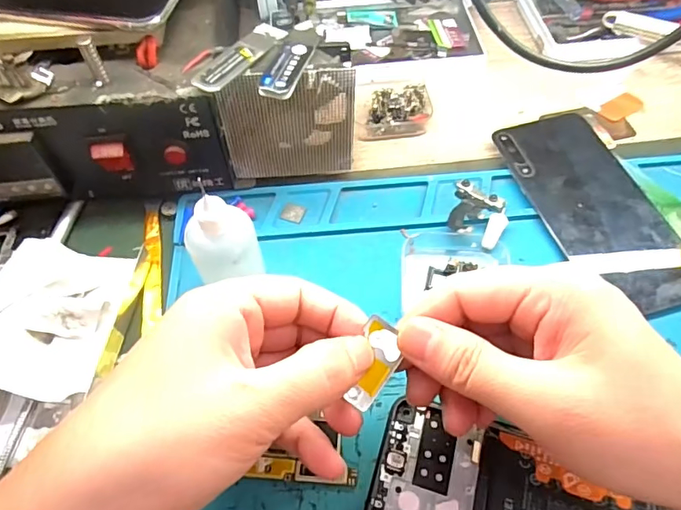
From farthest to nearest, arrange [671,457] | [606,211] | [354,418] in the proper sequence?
[606,211]
[354,418]
[671,457]

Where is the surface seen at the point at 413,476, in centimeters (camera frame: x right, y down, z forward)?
(3.5, 10.6, 23.1)

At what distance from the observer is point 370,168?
0.352 m

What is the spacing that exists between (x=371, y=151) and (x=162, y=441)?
26.4 cm

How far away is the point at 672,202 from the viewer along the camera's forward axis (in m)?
0.314

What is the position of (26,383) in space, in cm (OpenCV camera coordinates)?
(-17.1, 7.0, 26.3)

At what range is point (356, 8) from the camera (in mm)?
447

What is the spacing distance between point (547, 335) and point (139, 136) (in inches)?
9.42

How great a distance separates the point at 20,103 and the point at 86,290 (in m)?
0.111

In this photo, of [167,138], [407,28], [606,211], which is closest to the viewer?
[167,138]

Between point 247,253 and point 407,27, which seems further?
point 407,27

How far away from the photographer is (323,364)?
0.171m

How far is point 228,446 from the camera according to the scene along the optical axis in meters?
0.150

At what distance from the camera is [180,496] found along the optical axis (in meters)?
0.145

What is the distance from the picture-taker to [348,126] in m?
0.311

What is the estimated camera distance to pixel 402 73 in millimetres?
393

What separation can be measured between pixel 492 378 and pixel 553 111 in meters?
0.282

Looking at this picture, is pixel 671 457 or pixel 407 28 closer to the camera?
pixel 671 457

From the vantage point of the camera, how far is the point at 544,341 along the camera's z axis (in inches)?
6.96

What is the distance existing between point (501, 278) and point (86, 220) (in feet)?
0.906

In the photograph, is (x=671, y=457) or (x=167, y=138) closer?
(x=671, y=457)

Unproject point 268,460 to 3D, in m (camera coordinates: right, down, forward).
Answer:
(-0.035, 0.100, 0.236)
